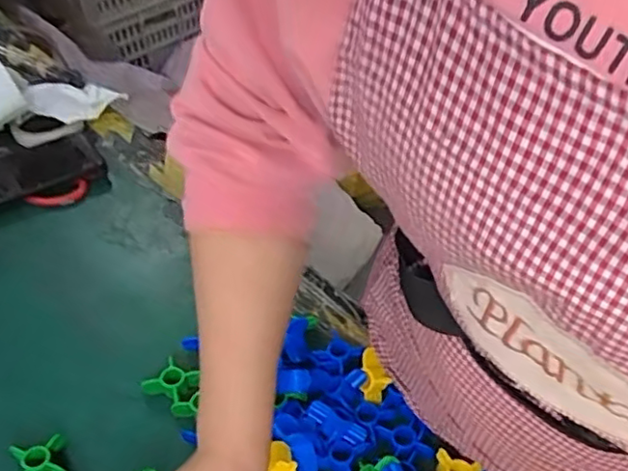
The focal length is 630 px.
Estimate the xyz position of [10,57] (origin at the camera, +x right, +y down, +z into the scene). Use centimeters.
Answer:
(-38.3, -21.6, 89.7)

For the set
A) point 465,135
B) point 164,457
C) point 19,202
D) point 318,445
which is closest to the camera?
point 465,135

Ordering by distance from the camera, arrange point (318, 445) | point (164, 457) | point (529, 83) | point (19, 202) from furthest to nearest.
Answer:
point (19, 202) > point (164, 457) > point (318, 445) > point (529, 83)

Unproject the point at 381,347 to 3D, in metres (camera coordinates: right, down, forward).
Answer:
(0.058, 0.095, 0.514)

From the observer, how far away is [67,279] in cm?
68.1

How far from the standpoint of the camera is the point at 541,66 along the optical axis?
0.631 feet

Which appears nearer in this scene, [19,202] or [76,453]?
[76,453]

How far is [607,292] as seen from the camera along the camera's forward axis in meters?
0.20

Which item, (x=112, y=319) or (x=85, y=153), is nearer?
(x=112, y=319)

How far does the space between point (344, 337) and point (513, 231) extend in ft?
1.34

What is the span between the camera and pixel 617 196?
19.0 cm

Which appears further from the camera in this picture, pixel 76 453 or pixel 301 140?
pixel 76 453

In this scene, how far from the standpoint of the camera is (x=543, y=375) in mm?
285

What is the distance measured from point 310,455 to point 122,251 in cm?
33.5

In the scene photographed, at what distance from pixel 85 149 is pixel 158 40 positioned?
115.7cm

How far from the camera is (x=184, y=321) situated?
0.69 meters

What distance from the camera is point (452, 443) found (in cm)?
48.7

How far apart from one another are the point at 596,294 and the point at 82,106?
794 millimetres

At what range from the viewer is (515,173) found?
0.21 meters

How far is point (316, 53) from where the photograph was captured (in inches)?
10.81

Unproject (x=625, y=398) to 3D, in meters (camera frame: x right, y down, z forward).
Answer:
(0.126, 0.066, 0.238)

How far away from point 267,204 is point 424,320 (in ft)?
0.40

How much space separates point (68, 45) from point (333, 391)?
3.797 feet
